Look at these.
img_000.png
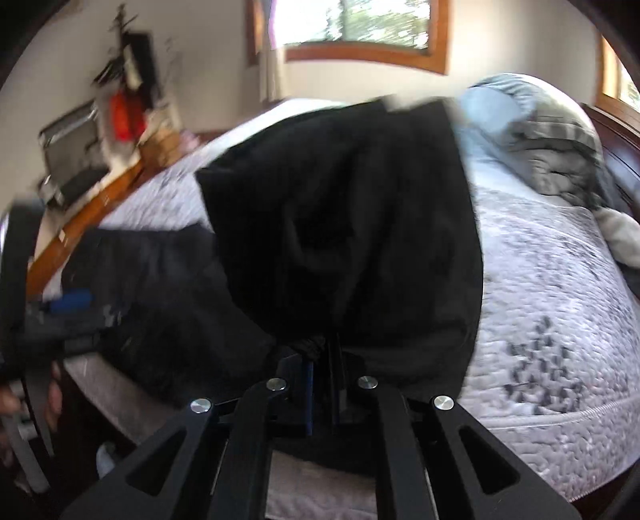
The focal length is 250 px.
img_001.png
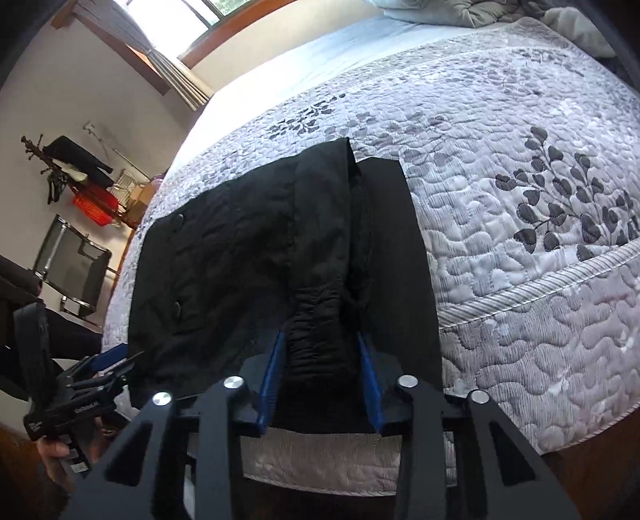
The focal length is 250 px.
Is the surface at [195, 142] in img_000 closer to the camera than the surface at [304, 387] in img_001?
No

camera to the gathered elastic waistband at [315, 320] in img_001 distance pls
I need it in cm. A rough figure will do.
13 cm

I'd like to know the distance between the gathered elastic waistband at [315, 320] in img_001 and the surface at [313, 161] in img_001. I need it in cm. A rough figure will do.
12 cm

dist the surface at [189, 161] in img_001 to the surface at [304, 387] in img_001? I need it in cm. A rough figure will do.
85 cm

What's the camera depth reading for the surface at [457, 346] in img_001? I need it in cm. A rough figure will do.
16 cm

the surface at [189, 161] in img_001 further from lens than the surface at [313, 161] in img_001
Yes

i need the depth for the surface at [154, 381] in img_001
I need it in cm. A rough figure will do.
17 cm

